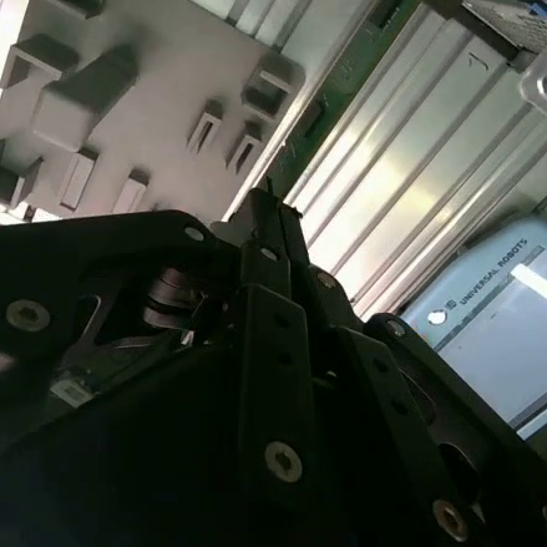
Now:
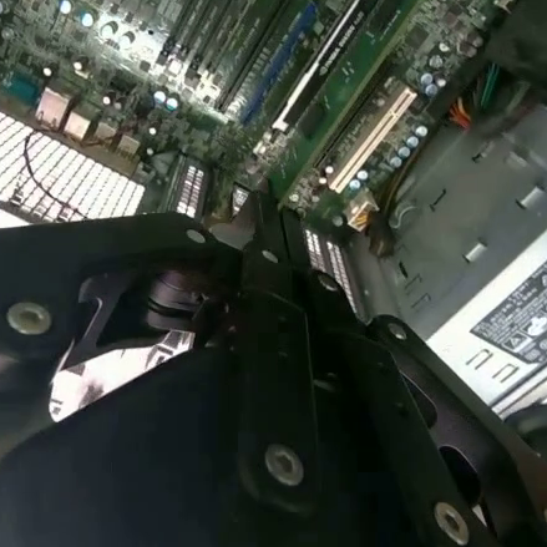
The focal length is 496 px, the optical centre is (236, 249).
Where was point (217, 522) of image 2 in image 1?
on the gripper
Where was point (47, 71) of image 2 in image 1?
out of view
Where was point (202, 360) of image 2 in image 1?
on the gripper
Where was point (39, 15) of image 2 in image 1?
out of view
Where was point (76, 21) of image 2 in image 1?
out of view
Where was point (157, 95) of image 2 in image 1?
out of view
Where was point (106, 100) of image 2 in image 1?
out of view
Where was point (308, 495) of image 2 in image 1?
on the gripper
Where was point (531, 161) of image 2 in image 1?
out of view
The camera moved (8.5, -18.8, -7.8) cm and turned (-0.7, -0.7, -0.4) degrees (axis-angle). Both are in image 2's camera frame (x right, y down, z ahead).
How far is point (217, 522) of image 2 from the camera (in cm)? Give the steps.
Match in image 1: it moves with the camera, so can't triangulate
Depth by eye ~ 6.1 cm
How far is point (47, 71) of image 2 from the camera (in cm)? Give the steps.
Match in image 1: out of view, so can't triangulate
Depth by eye ~ 32.8 cm
